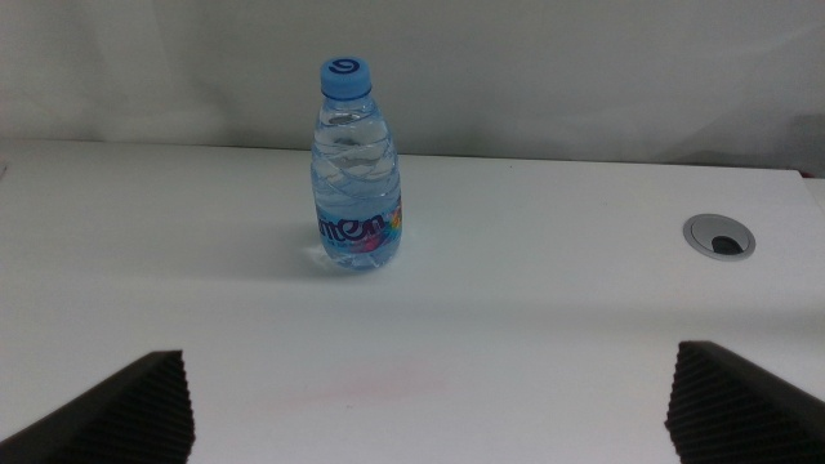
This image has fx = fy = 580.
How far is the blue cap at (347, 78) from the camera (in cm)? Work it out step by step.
True size ~ 2.9 cm
Edge pixels: (321, 78), (369, 78)
Apparent size = 369 - 321 = 48 px
Distance = focal length * true size / apparent size = 580 * 2.9 / 48 = 35.0 cm
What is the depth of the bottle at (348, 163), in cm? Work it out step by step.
True size ~ 6.2 cm
Edge pixels: (311, 167), (397, 159)
Apparent size = sqrt((397 - 311)**2 + (167 - 159)**2) = 86 px
Distance = focal length * true size / apparent size = 580 * 6.2 / 86 = 41.8 cm
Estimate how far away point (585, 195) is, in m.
0.53
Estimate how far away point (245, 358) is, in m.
0.41
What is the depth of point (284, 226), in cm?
50.6
